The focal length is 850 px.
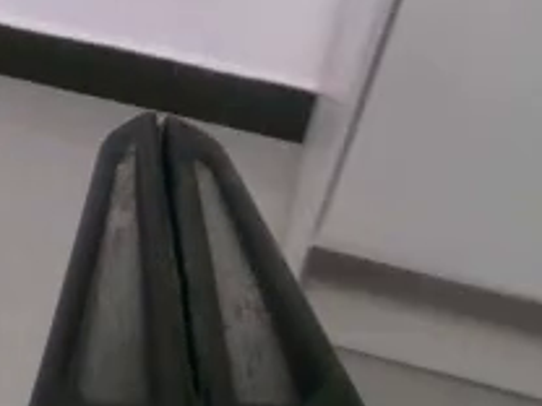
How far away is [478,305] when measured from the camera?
74.1 cm

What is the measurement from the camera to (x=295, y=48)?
80.0 cm

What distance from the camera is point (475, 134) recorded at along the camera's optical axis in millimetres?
542

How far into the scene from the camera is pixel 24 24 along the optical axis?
807 millimetres

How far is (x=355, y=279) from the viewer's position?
0.736m

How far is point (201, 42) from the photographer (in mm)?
804

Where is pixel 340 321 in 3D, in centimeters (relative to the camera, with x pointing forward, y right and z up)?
(71.8, 5.1, -9.5)

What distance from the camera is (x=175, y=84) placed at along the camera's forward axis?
0.835m

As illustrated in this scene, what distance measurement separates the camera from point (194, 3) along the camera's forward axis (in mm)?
774

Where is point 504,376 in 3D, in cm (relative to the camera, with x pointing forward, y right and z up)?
(73.1, 17.8, -13.7)

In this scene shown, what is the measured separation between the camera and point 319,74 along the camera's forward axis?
2.681 ft

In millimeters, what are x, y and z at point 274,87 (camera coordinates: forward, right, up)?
(825, -1, 110)
